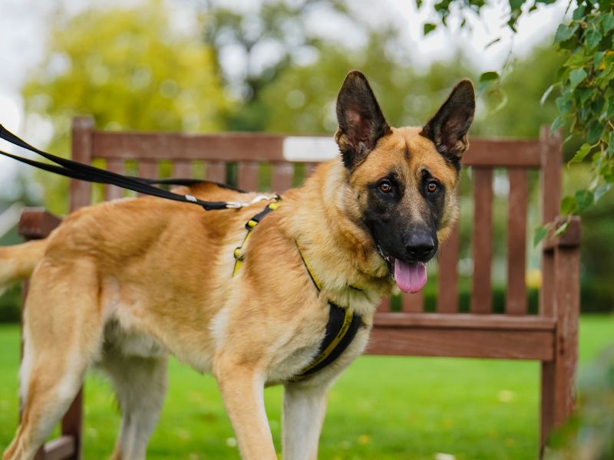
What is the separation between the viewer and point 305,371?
2889 millimetres

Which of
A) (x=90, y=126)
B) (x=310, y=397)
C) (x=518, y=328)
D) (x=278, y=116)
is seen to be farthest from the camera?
(x=278, y=116)

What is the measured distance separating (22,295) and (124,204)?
0.77 meters

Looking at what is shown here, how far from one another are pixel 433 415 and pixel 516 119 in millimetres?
25593

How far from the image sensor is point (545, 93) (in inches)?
101

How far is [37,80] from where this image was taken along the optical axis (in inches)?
841

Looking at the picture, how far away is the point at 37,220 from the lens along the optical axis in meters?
3.70

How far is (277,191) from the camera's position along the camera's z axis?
14.5ft

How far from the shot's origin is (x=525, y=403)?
6.74 meters

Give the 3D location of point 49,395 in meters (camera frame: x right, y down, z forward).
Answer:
(-1.12, 0.72, 3.04)

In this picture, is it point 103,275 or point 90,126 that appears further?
point 90,126

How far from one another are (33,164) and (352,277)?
55.2 inches

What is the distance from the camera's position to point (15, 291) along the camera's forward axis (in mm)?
17906

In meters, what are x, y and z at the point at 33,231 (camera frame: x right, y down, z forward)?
(-1.44, 0.01, 3.67)

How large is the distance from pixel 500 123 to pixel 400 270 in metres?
28.1

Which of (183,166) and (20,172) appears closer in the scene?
(183,166)

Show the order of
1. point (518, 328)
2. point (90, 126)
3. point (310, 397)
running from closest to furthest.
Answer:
1. point (310, 397)
2. point (518, 328)
3. point (90, 126)

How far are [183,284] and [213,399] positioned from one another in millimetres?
3770

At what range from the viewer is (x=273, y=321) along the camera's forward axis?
275 cm

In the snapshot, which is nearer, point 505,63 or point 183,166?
point 505,63

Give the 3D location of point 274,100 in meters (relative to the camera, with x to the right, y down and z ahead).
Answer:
(-1.41, -5.63, 30.25)

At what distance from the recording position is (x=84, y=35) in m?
21.5

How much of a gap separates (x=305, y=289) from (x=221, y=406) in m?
3.78
